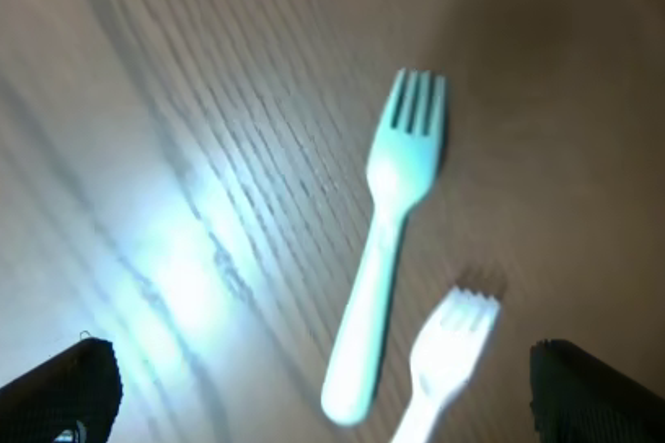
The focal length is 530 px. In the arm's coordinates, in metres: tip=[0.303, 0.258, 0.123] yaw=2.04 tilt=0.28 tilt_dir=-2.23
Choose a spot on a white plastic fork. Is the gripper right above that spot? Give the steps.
White plastic fork: pixel (406, 142)
Going straight down, the gripper lands at: (353, 200)
Offset right in the image ≈ 0.021 m
Offset up in the image ≈ 0.026 m
Image right, in the arm's axes = (cos(yaw), sin(yaw)) = (cos(2.04), sin(2.04)) = (-0.452, 0.892)
Image up, in the arm's axes = (-sin(yaw), cos(yaw)) = (-0.892, -0.452)
Move = offset right × image right + offset up × image up = 0.021 × (-0.452, 0.892) + 0.026 × (-0.892, -0.452) = (-0.033, 0.007) m
Target = tip + move = (0.303, 0.258) + (-0.033, 0.007) = (0.270, 0.265) m
Distance to move = √((-0.033)² + 0.007²) = 0.034 m
Lined up (within 0.02 m)? 0.034 ≥ 0.02, so no
